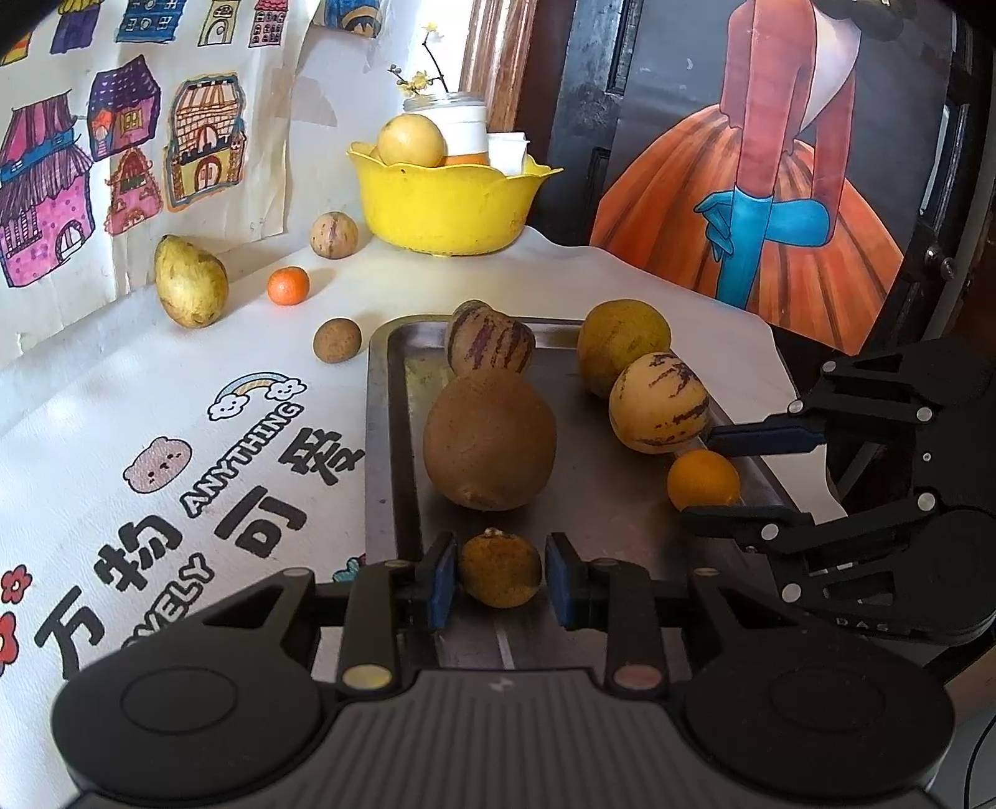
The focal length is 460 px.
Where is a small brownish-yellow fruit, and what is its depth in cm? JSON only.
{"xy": [500, 574], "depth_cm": 14.0}
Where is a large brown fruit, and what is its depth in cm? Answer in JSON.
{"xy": [489, 443], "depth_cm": 16.9}
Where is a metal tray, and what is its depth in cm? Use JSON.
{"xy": [386, 435], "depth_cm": 19.9}
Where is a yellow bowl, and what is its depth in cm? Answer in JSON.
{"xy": [447, 202], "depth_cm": 35.9}
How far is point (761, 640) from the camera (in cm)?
6.3
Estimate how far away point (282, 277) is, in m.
0.298
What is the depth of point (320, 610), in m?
0.088
